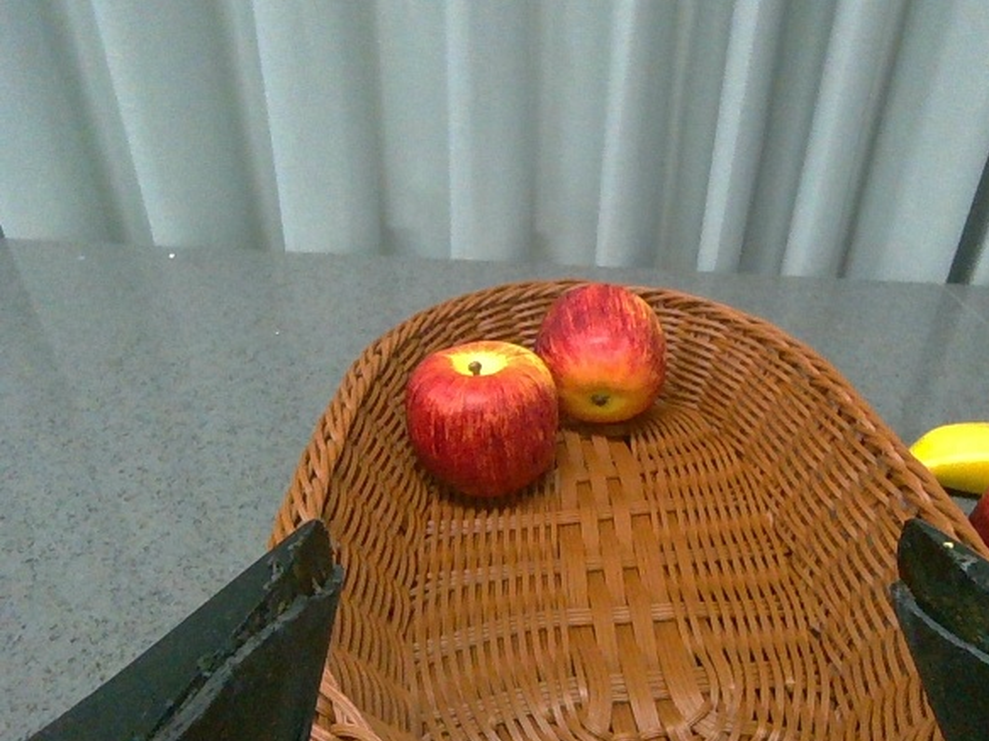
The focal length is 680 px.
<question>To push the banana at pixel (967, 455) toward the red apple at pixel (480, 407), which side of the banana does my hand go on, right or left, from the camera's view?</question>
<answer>right</answer>
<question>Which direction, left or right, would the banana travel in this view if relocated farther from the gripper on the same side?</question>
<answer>right</answer>
